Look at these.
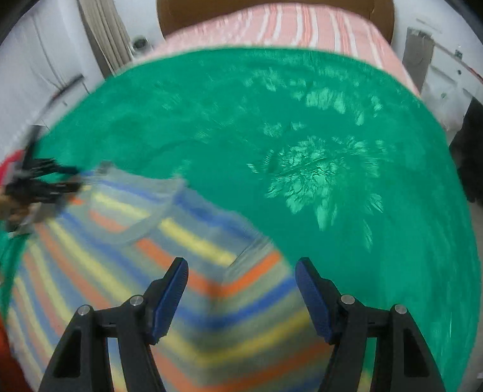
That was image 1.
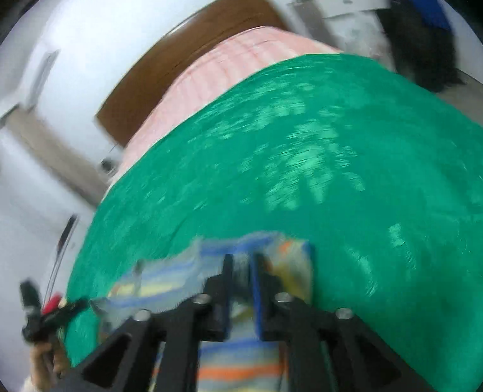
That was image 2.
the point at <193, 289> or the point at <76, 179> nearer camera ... the point at <193, 289>
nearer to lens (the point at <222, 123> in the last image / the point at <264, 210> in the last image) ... the point at <264, 210> in the last image
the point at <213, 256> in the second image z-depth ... 0.204 m
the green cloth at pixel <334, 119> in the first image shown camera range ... 0.240 m
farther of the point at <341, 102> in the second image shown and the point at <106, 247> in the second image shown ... the point at <106, 247> in the second image shown
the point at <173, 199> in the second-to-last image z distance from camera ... 0.194 m
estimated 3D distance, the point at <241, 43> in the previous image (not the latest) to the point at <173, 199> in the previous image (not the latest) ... 0.917 m
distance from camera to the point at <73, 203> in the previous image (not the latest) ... 0.224 m
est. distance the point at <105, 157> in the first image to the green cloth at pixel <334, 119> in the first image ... 0.374 m
